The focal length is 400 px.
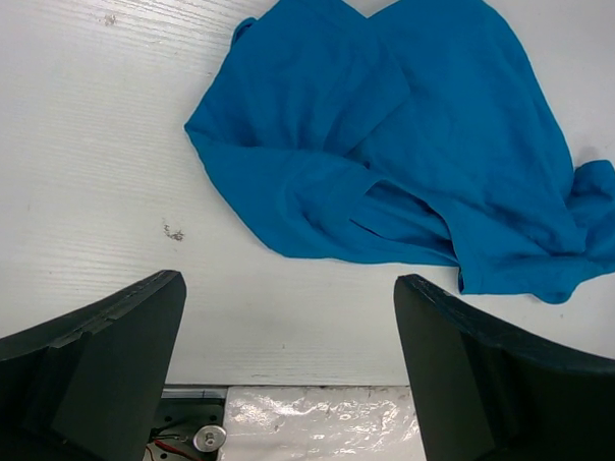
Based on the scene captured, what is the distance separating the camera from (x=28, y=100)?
273mm

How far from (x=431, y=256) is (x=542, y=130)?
0.514 feet

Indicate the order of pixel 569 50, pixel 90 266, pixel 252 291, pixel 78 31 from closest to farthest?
pixel 78 31, pixel 90 266, pixel 252 291, pixel 569 50

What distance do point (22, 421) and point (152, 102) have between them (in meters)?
0.273

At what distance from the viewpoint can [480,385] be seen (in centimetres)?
7.9

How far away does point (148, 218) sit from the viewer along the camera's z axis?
31.4 centimetres

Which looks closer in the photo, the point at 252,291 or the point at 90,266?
the point at 90,266

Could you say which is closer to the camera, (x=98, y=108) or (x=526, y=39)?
(x=98, y=108)

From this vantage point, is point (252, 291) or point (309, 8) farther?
point (252, 291)

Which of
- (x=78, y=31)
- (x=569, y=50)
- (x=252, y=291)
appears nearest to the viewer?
(x=78, y=31)

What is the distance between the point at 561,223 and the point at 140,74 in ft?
1.301

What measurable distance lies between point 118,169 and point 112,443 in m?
0.247

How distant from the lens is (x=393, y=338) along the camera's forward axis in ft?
1.339

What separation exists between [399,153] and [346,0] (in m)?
0.128

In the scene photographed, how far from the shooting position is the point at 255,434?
1.280 ft

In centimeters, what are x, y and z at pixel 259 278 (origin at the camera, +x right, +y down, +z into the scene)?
(-4.3, 4.2, 35.3)

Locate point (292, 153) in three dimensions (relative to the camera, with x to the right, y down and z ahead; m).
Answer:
(-0.011, -0.055, 0.285)

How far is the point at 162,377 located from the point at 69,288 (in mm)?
231

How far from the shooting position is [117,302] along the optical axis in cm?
10.5

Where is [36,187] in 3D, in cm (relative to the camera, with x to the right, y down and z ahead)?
(-19.9, -3.1, 28.7)

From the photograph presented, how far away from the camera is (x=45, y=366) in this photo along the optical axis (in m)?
0.069

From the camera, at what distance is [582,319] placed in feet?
1.571

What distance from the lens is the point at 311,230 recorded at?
0.307 metres
